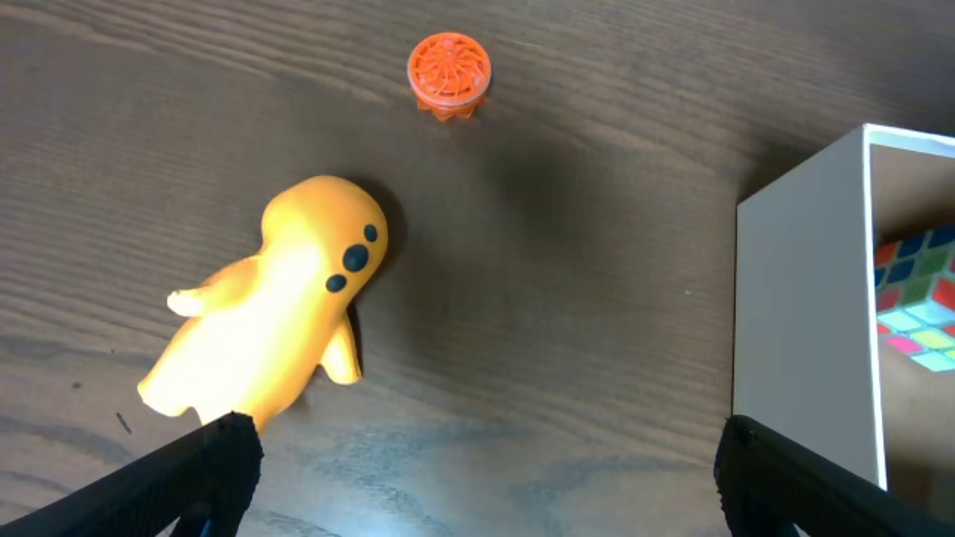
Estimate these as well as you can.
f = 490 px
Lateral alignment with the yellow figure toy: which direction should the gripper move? Left
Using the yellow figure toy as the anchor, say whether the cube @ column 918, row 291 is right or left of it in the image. Right
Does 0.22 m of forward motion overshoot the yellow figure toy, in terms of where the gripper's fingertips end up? Yes
